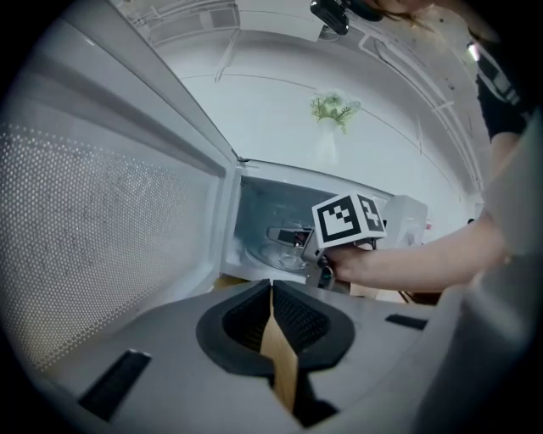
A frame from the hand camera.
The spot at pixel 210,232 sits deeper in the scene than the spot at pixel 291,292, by 110 mm.
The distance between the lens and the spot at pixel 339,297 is 70 mm.
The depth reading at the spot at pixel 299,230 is 205 mm.
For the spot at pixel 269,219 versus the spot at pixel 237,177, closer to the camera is the spot at pixel 237,177.
